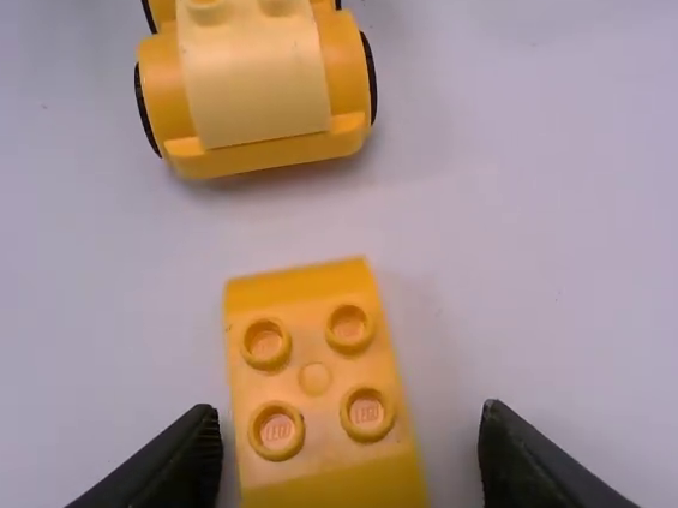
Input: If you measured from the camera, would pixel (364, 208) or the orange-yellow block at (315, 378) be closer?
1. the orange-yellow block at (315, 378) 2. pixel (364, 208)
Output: 1. the orange-yellow block at (315, 378)
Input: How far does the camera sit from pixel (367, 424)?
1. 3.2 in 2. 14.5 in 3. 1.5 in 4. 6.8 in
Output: 1. 3.2 in
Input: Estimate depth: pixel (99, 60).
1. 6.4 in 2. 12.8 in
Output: 1. 6.4 in
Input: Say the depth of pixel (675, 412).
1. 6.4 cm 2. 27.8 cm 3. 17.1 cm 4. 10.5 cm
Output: 4. 10.5 cm
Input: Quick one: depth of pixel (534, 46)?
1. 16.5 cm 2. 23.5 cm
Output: 1. 16.5 cm
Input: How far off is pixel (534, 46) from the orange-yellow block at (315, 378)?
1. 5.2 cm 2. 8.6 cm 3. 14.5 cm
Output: 3. 14.5 cm
